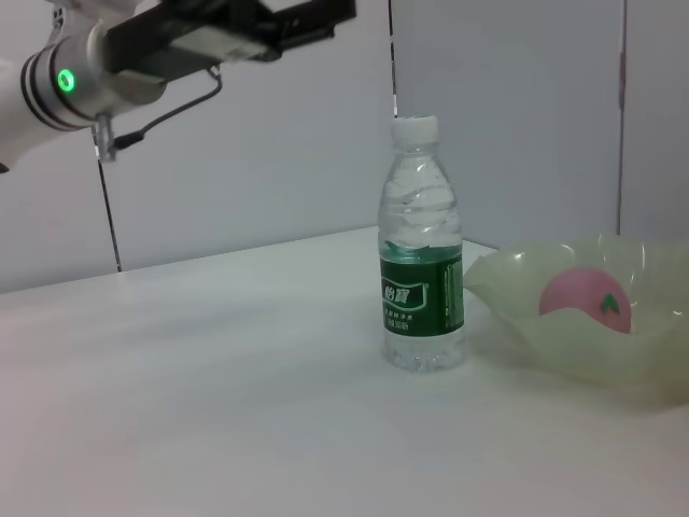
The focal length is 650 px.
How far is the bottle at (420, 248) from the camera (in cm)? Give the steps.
Physical size ≈ 17.7 cm
Edge pixels: (418, 118), (422, 371)
Size in the image = √((422 - 418)² + (371 - 118)²) = 253 px
Distance = focal length × physical size / size in the image = 650 × 17.7 / 253 = 45.5 cm
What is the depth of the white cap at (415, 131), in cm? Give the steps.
Physical size ≈ 3.0 cm
Edge pixels: (393, 132), (438, 131)
Size in the image = √((438 - 393)² + (132 - 131)²) = 45 px
Distance = focal length × physical size / size in the image = 650 × 3.0 / 45 = 43.3 cm
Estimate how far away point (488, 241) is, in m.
0.799
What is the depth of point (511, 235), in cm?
75.5
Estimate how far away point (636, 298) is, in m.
0.548
